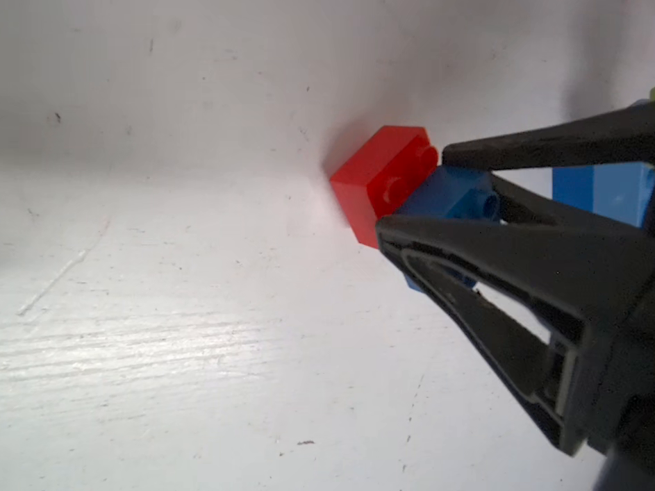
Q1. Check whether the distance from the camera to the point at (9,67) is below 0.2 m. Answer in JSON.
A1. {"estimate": true}

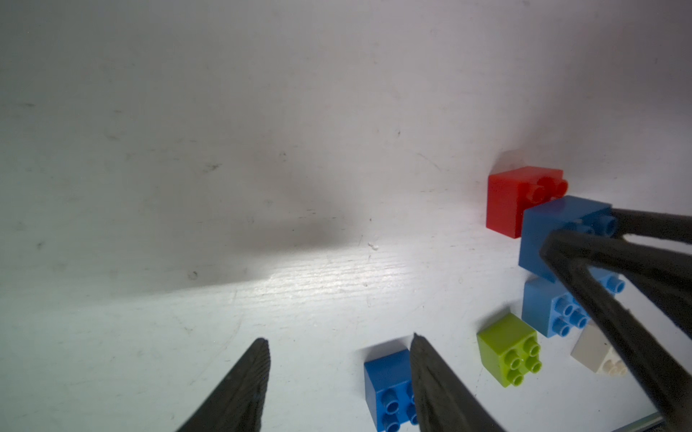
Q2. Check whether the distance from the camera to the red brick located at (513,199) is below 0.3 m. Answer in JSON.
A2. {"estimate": true}

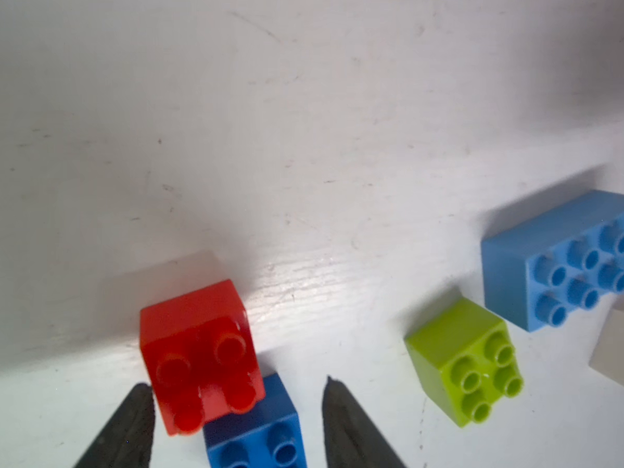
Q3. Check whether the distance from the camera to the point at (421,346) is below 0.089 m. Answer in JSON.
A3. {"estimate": false}

